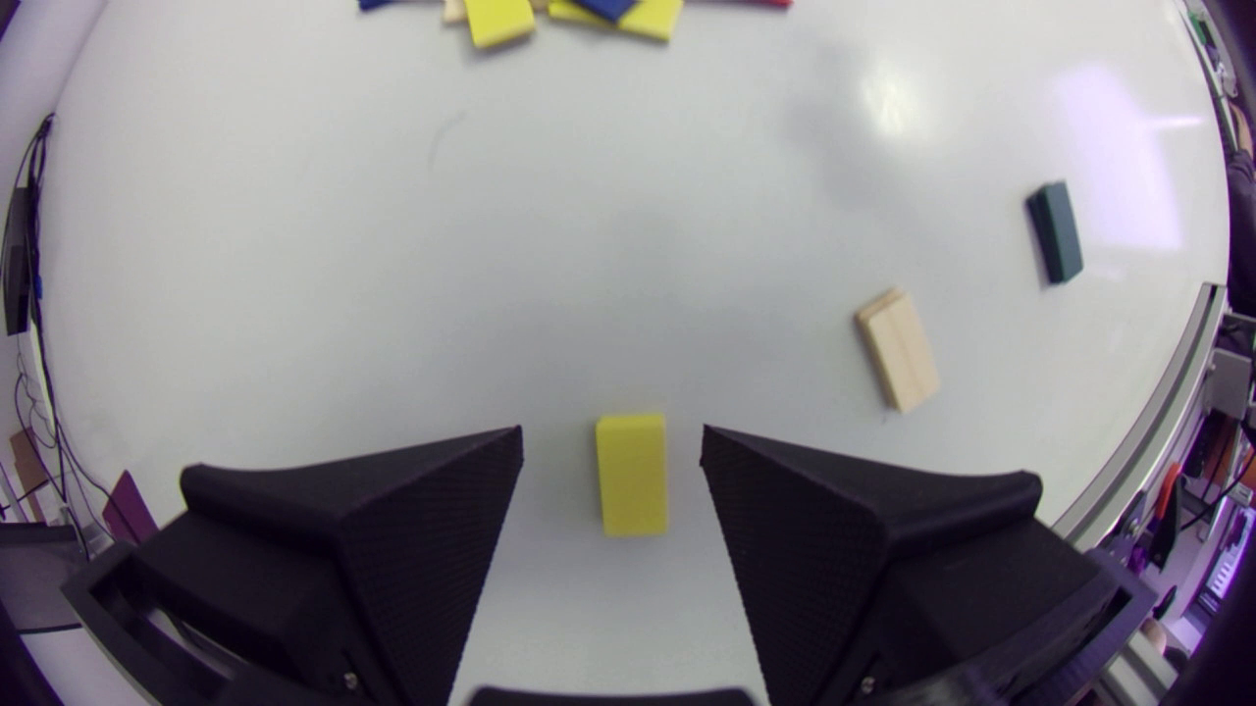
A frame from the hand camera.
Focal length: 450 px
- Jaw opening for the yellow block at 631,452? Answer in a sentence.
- The yellow block at 631,452 has a width of 21 millimeters.
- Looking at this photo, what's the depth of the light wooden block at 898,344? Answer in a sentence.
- The light wooden block at 898,344 appears at a camera distance of 125 millimeters.
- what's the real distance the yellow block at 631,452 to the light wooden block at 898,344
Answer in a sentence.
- From the yellow block at 631,452 to the light wooden block at 898,344 it is 95 millimeters.
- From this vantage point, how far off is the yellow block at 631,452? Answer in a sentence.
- The distance between the camera and the yellow block at 631,452 comes out to 134 millimeters.
